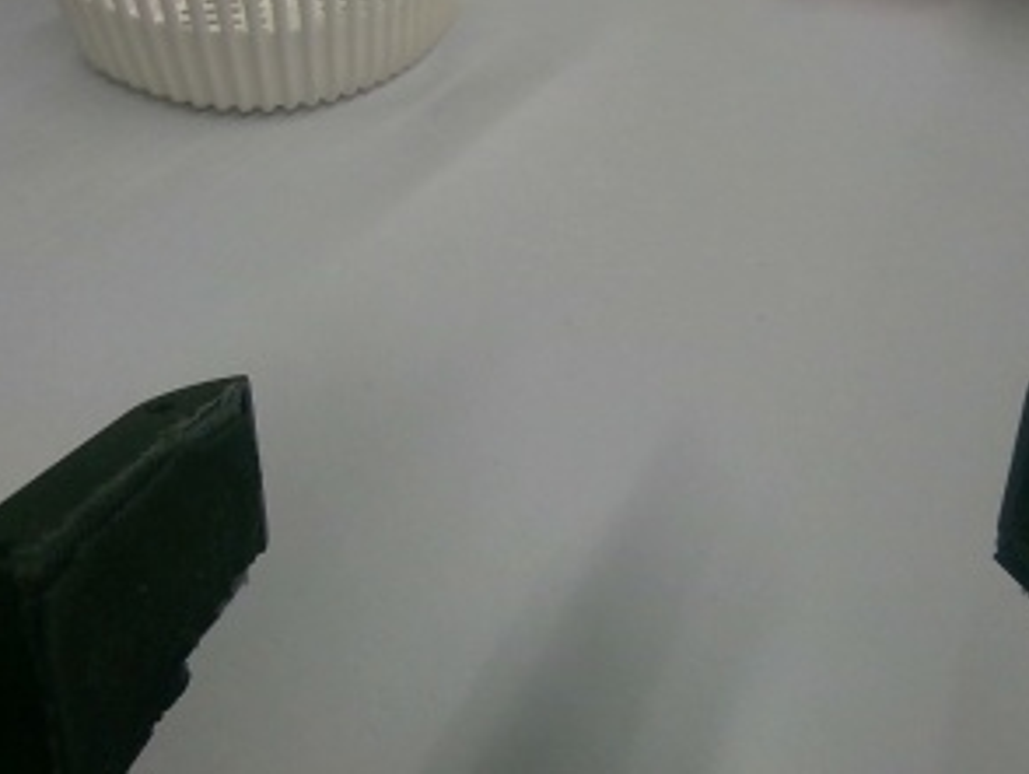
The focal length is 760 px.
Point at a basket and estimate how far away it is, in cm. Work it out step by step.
Position in the image: (215, 36)
Opposite edges: (71, 22), (449, 22)
Span in pixels = 449 − 71 = 378 px
True span ≈ 12.4 cm
Distance from the camera = focal length × true span / span in pixels = 760 × 12.4 / 378 = 24.9 cm
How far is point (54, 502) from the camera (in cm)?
6.2
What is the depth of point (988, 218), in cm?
28.7
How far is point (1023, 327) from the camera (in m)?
0.251
